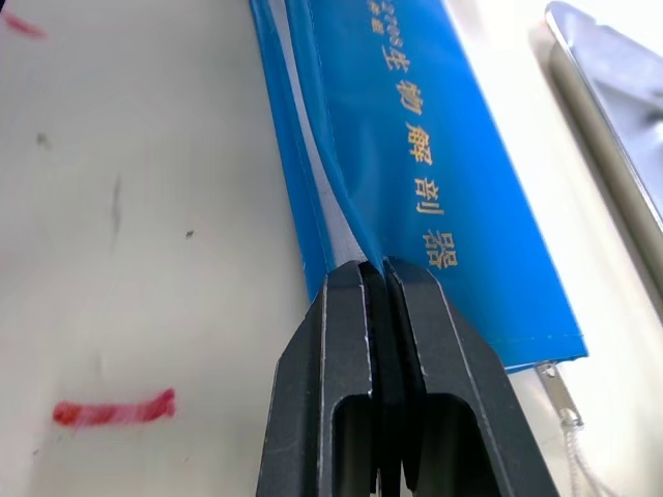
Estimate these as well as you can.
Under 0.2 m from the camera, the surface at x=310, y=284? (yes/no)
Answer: Yes
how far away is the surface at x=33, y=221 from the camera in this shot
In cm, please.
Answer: 8.4 cm
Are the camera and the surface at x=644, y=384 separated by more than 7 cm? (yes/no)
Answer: Yes
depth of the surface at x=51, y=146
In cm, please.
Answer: 9.3 cm
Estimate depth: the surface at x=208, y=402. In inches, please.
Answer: 3.3 in
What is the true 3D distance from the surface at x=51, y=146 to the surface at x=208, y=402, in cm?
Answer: 6.8 cm
